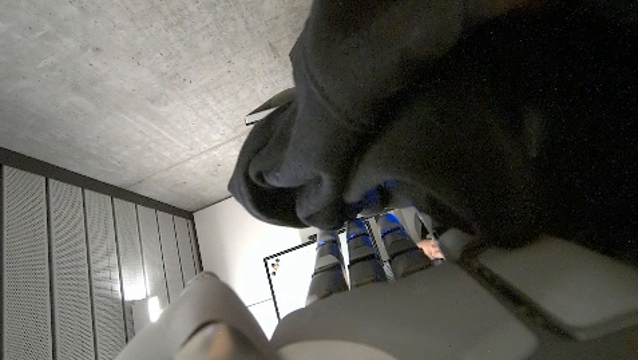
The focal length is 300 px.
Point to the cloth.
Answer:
(527, 86)

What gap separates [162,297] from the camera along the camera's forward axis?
2.08 meters

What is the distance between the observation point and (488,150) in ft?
0.31

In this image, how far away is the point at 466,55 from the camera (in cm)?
10.2

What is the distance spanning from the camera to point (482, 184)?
9.4cm

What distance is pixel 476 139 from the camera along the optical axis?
0.316ft

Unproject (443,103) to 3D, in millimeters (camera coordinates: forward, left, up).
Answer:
(99, -38, 21)

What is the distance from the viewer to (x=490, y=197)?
0.304ft

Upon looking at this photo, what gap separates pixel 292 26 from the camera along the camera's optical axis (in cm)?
136.5

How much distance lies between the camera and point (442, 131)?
0.10 meters
